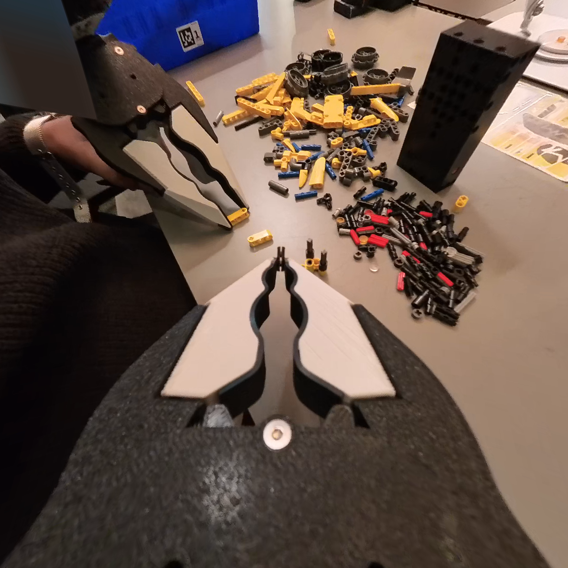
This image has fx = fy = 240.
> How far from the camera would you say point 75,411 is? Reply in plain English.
Maybe 14.7 centimetres.
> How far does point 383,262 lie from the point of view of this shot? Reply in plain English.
The camera is 20.9 centimetres from point 383,262.
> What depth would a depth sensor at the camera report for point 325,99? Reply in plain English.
Somewhere near 30.5 centimetres.
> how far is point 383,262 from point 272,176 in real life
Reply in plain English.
Estimated: 16.0 centimetres.
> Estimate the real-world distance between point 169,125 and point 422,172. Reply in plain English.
I get 24.2 centimetres.
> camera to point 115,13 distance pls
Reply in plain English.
Roughly 34.5 centimetres from the viewpoint.
